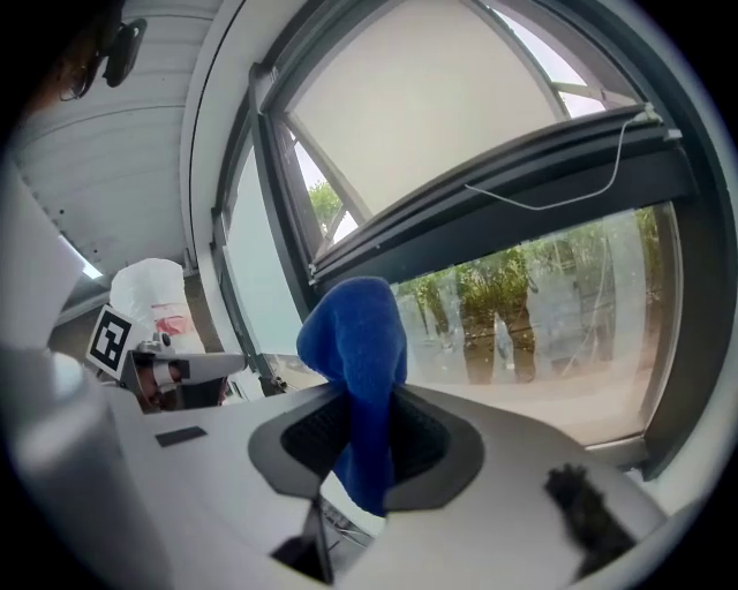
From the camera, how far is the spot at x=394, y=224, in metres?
0.283
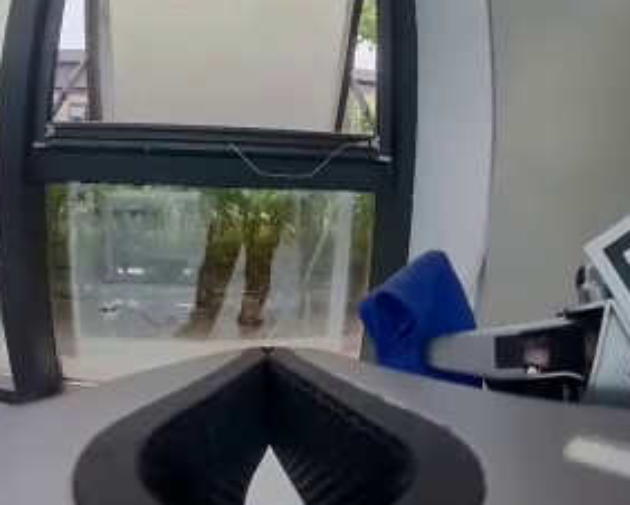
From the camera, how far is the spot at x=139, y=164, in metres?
0.656
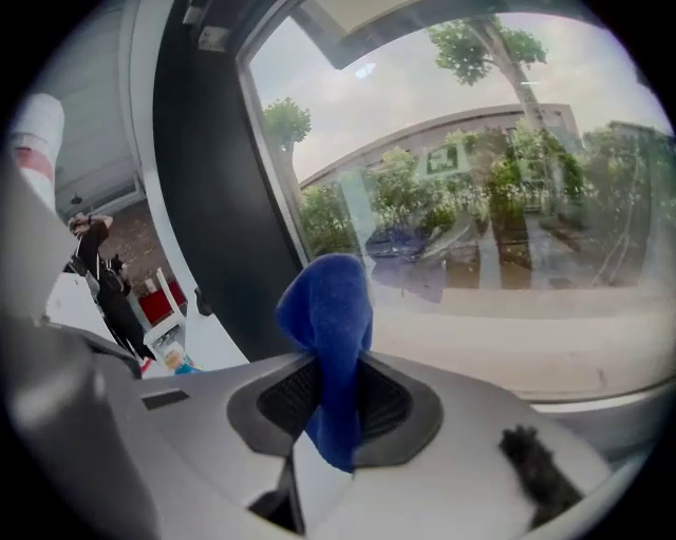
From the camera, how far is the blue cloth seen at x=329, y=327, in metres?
0.090
